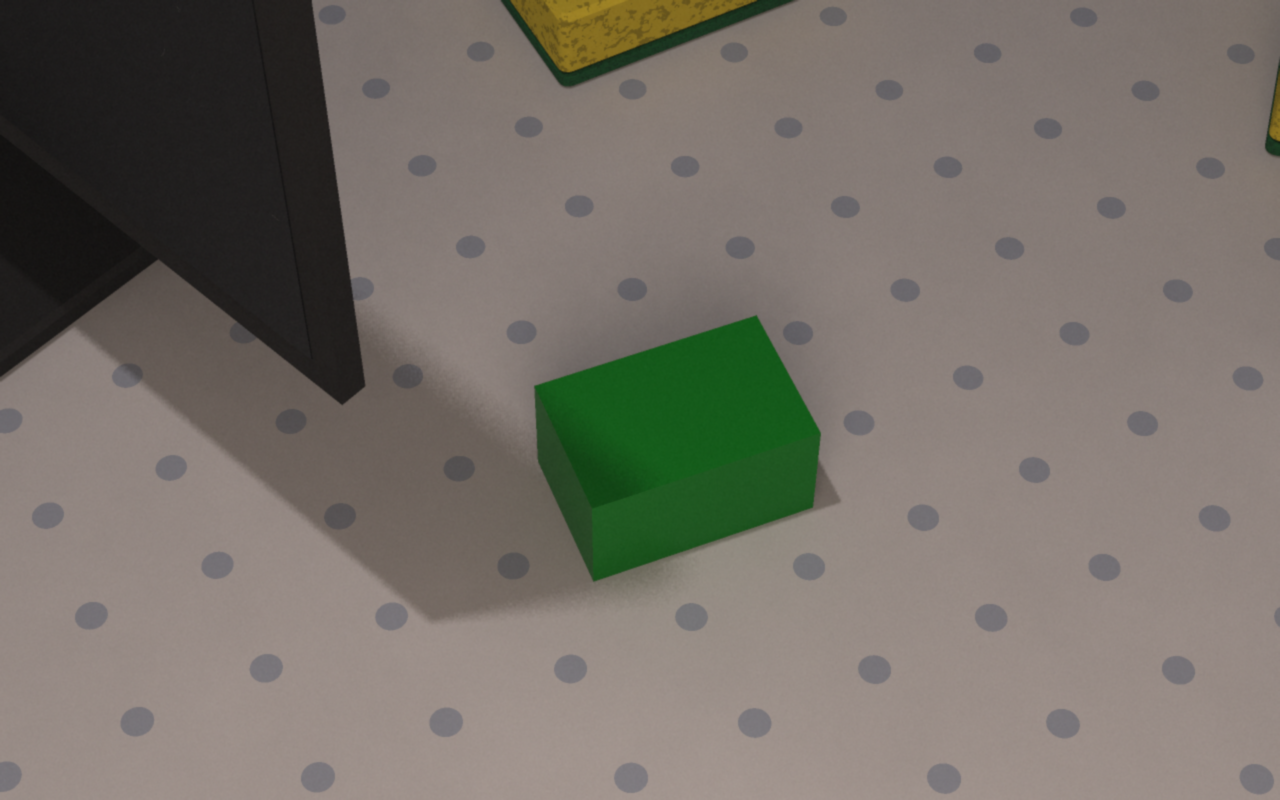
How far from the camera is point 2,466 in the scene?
29.33 inches

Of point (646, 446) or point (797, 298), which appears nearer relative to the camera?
point (646, 446)

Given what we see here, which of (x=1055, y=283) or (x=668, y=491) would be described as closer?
(x=668, y=491)

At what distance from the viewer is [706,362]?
722 mm

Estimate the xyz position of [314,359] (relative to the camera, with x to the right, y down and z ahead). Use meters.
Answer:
(-0.080, -0.010, 0.620)

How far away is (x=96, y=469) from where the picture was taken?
29.31 inches

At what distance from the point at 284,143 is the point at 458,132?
10.72 inches

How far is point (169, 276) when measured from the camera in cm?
78.8

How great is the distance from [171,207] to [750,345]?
18.2 cm

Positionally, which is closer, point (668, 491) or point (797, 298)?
point (668, 491)

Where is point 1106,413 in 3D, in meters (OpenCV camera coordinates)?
(0.140, 0.004, 0.758)

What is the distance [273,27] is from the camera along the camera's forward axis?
523 millimetres

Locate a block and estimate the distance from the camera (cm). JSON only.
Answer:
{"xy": [676, 447], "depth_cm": 70.4}

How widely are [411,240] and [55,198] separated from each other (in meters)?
0.112

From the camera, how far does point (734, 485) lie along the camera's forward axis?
711 millimetres

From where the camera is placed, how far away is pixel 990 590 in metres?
0.721

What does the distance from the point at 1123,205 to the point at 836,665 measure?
0.645 feet

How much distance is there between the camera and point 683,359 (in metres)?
0.722
